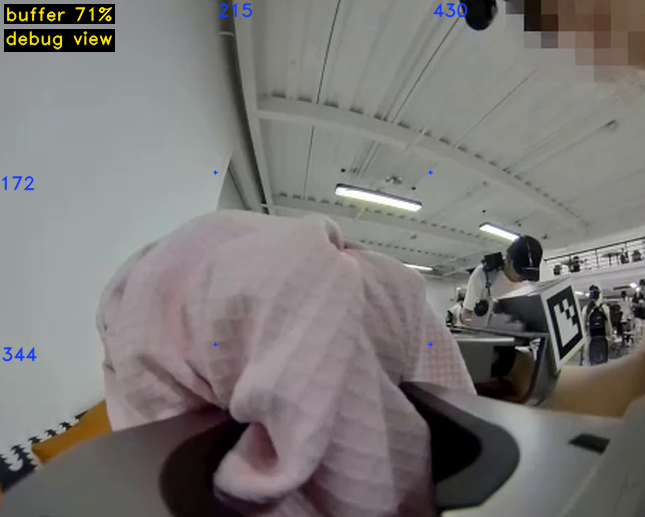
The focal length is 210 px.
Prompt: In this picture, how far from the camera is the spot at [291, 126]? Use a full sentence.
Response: Seen from the camera, the spot at [291, 126] lies at a depth of 2.30 meters.

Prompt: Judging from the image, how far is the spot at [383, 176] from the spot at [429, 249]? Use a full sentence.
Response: Taking depth into account, the spot at [383, 176] and the spot at [429, 249] are 2.51 meters apart.

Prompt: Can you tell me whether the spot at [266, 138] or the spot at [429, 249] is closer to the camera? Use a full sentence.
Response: Of the spot at [266, 138] and the spot at [429, 249], the camera is closer to the spot at [266, 138].

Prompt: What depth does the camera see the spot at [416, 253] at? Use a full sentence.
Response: In this image, the depth of the spot at [416, 253] is roughly 4.78 meters.

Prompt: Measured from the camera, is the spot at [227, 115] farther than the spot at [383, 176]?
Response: no

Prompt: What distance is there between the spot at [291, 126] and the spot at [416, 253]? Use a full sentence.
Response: Measured in 3D, the distance from the spot at [291, 126] to the spot at [416, 253] is 3.82 meters.

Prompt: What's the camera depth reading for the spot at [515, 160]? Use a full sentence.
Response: The picture puts the spot at [515, 160] at a depth of 2.05 meters.

